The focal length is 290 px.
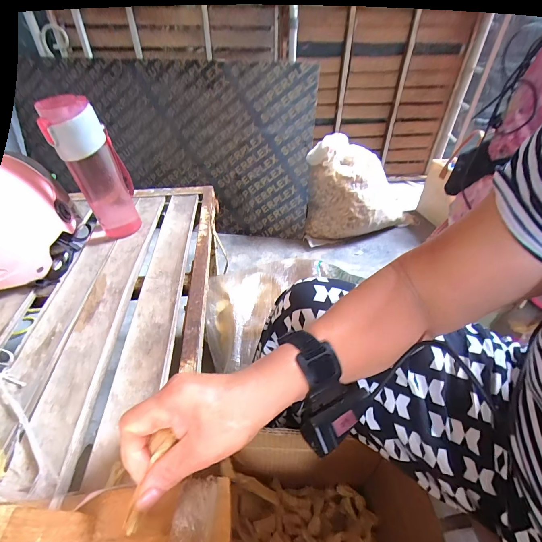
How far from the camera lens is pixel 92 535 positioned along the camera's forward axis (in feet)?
0.722

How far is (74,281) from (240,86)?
0.944 meters

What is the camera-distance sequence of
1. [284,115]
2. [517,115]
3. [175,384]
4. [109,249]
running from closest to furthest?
[175,384] < [109,249] < [517,115] < [284,115]

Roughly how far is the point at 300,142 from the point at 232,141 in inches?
10.62

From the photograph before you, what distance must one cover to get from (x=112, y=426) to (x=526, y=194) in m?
0.414

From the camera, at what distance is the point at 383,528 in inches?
18.55

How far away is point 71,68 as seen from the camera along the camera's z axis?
3.717 ft

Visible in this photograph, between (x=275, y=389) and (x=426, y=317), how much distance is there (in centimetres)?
16.3

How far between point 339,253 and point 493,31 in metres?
1.882

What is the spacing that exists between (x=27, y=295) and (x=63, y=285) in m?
0.051

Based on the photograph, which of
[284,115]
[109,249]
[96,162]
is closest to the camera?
[96,162]

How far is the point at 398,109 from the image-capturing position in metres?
1.760

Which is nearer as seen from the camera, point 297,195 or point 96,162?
point 96,162

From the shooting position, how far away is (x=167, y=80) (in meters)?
1.086

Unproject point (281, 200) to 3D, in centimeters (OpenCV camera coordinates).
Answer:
(4.6, -30.1, 123.9)

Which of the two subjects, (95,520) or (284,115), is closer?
(95,520)

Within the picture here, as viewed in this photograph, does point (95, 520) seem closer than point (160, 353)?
Yes

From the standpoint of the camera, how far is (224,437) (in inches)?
8.48

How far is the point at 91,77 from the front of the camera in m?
1.137

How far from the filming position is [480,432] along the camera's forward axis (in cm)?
29.9

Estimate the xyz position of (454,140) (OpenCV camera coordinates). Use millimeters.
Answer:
(1253, -892, 1976)

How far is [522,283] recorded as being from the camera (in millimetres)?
228

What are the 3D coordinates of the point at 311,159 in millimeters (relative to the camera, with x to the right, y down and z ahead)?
(167, -454, 1179)
